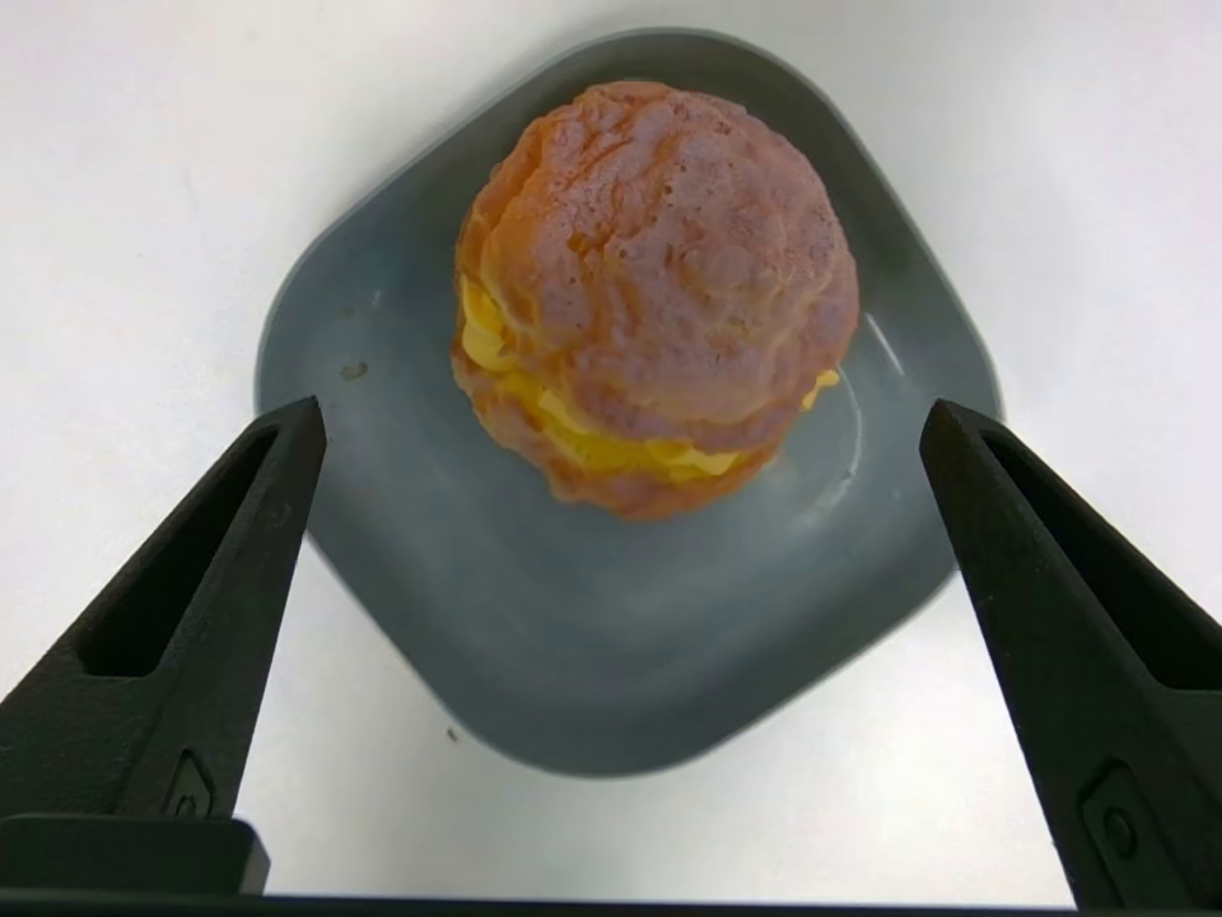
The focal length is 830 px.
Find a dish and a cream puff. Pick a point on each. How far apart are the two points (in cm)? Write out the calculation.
Dish: pixel (620, 676), depth ≈ 20.2 cm
Cream puff: pixel (656, 296), depth ≈ 13.4 cm
Gap across the image ≈ 7.9 cm
Depth gap = 20.2 − 13.4 = 6.8 cm
Total distance = √(gap across the image² + depth gap²) = √(7.9² + 6.8²) = 10.4 cm
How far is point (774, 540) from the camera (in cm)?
19.7
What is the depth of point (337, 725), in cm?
20.3
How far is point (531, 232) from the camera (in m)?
0.136
